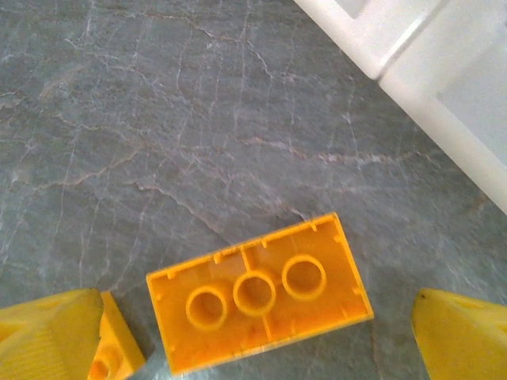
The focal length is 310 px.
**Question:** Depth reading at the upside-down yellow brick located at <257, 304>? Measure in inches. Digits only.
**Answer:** 3.7

